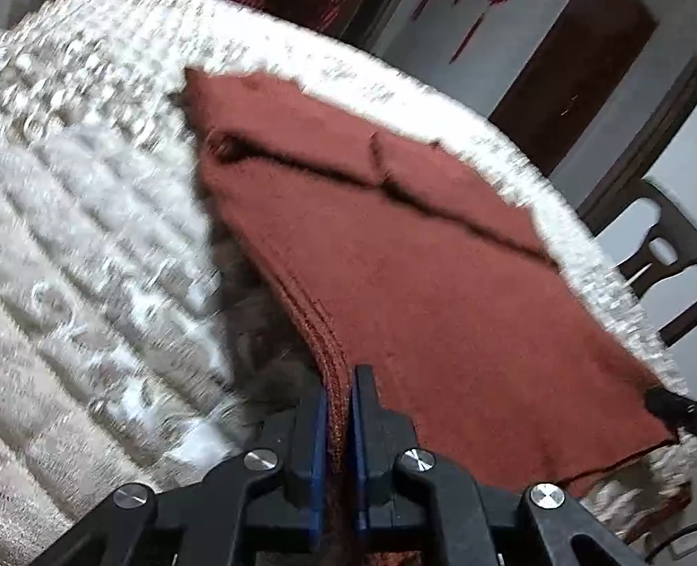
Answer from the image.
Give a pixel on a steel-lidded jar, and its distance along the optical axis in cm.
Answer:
I can't see the steel-lidded jar here.
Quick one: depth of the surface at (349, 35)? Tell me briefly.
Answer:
The camera is separated from the surface at (349, 35) by 340.8cm.
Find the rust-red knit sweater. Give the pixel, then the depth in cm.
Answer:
(431, 288), 22.5cm
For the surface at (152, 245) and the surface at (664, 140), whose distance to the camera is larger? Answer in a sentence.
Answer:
Depth comparison of the surface at (152, 245) and the surface at (664, 140): the farther is the surface at (664, 140).
